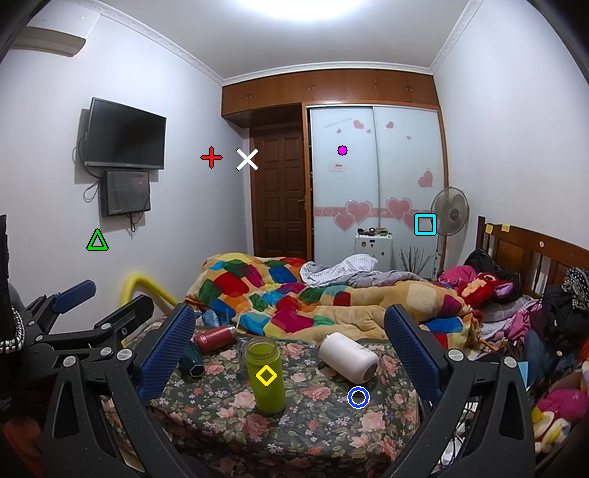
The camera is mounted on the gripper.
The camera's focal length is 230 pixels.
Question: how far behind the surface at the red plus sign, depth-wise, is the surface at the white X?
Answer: Roughly 0.79 m farther from the camera.

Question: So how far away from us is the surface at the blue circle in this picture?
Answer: Approximately 0.40 m.

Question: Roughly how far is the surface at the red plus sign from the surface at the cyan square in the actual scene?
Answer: About 2.45 m apart.

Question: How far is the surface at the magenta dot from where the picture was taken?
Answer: The camera is 2.22 m from the surface at the magenta dot.

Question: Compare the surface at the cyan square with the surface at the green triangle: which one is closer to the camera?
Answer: I'd say the surface at the green triangle.

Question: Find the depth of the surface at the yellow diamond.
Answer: Somewhere near 0.34 m.

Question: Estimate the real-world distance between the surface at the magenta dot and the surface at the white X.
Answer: Roughly 1.49 m in a straight line.

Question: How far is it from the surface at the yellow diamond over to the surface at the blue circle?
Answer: Somewhere around 0.23 m.

